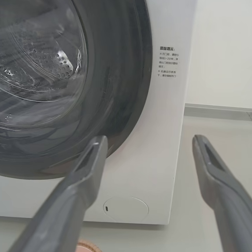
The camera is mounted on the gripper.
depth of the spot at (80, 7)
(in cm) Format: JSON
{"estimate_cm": 32.4}

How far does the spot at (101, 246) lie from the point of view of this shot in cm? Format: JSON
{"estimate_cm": 58.1}

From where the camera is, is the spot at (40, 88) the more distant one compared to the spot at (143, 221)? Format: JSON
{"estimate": false}

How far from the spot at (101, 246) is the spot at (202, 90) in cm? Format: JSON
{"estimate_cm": 79.1}

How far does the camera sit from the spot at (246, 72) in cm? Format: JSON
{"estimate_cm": 91.8}

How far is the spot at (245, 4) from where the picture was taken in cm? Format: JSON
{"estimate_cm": 79.1}

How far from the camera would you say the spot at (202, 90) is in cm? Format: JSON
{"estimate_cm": 101.4}

